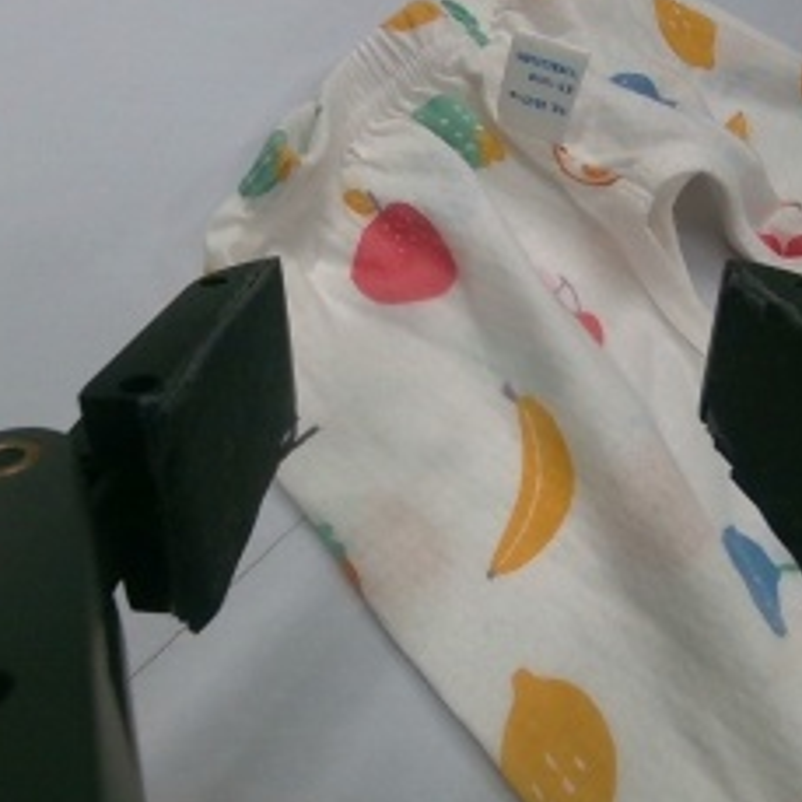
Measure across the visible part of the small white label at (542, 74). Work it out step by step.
True span ≈ 2.5 cm
Opposite edges: (524, 130), (553, 43)
Span in pixels = √((553 − 524)² + (130 − 43)²) = 92 px
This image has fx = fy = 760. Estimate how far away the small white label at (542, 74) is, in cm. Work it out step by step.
Distance from the camera = focal length × true span ÷ span in pixels = 760 × 2.5 ÷ 92 = 20.7 cm
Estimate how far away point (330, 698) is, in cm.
15.1
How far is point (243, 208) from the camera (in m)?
0.20
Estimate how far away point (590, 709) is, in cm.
16.2
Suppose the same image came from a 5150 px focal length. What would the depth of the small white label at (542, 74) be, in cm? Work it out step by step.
Distance from the camera = focal length × true span ÷ span in pixels = 5150 × 2.5 ÷ 92 = 139.9 cm
